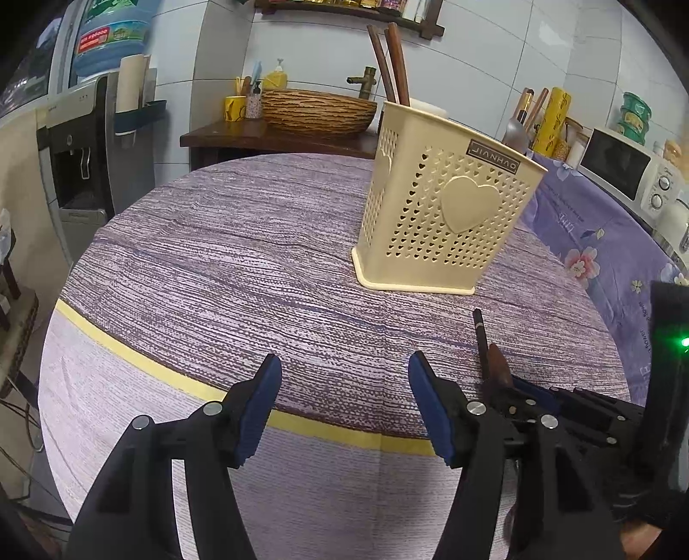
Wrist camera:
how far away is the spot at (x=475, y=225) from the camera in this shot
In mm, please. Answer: 199 mm, roughly.
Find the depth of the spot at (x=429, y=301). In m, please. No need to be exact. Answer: About 0.24 m from the camera.
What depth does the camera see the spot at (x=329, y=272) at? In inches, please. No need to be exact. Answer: Somewhere near 10 in.
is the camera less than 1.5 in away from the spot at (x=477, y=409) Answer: no
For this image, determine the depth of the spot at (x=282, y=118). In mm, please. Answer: I'd say 639 mm.
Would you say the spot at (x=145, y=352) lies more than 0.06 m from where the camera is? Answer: yes
